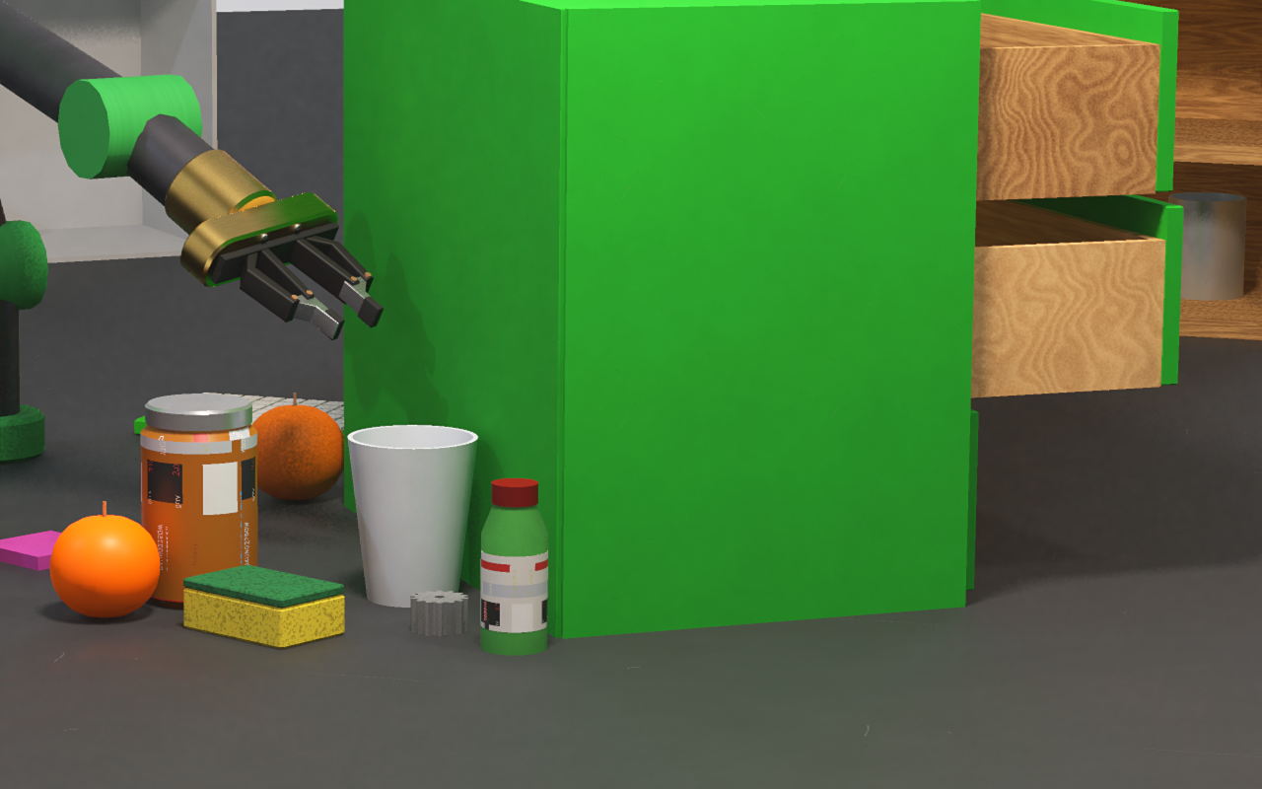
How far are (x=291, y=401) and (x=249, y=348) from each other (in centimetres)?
38.2

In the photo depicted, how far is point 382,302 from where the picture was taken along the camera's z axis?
9.715 ft

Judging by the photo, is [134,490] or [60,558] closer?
[60,558]

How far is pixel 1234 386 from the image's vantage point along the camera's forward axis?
3.65 meters

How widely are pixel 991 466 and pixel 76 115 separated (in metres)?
0.81

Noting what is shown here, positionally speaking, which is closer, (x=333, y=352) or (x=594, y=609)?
(x=594, y=609)

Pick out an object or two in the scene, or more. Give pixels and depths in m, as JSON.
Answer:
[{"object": "bottle", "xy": [514, 571], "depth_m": 2.599}, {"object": "jar", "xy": [198, 487], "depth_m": 2.707}]

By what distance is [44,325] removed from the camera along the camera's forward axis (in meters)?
3.90

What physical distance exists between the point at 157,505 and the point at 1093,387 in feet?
2.09

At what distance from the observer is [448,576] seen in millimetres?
2746

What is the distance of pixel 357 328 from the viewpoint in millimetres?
3019

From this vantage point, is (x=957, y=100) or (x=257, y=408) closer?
(x=957, y=100)

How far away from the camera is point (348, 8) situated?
9.838ft

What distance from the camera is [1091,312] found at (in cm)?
277.5

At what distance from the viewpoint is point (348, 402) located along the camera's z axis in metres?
3.05

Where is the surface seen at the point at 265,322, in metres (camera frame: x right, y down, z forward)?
(-0.351, -0.069, 3.937)

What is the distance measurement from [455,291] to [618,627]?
0.938 ft

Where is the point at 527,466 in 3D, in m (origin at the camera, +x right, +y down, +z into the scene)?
(-0.068, 0.048, 2.690)
